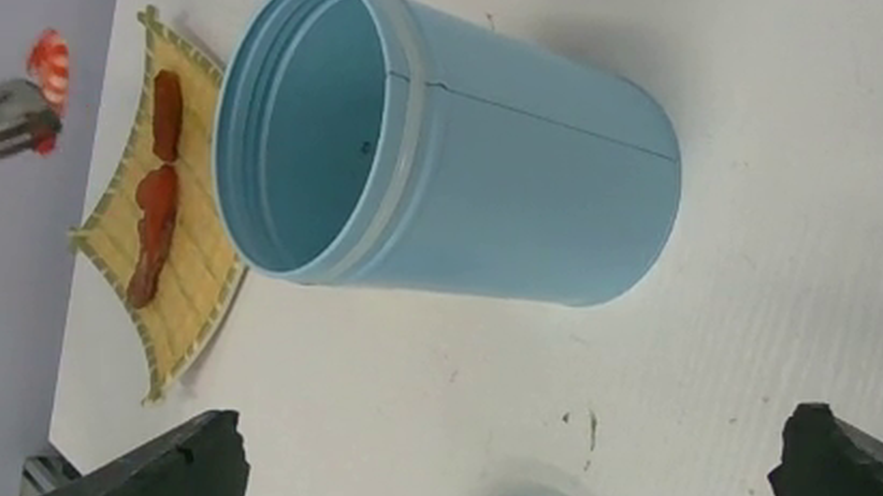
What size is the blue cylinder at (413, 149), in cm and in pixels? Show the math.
Actual span ≈ 18.2 cm
Edges: (219, 104), (675, 211)
Span in pixels = √((675 - 219)² + (211 - 104)²) = 468 px
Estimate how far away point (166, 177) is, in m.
0.686
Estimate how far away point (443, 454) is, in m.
0.479
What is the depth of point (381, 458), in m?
0.515
